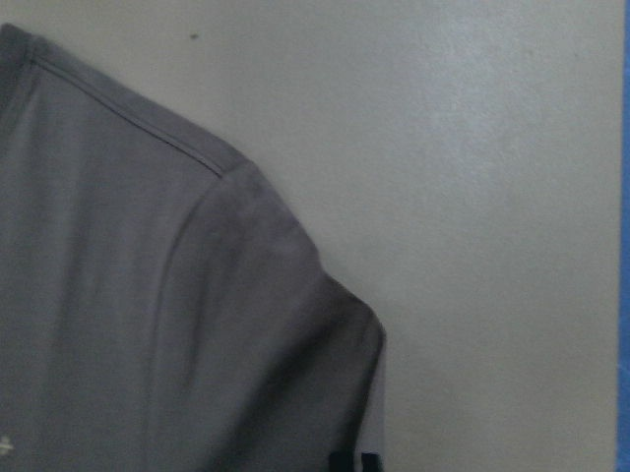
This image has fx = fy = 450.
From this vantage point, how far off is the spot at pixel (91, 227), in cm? ~22.7 cm.
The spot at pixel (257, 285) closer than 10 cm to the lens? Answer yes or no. No.
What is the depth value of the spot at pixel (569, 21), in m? ~0.222 m.
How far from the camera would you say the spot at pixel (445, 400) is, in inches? ~7.8 in.
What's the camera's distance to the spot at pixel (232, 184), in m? ~0.224 m.
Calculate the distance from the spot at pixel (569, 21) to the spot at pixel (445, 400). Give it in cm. ~19.2 cm.
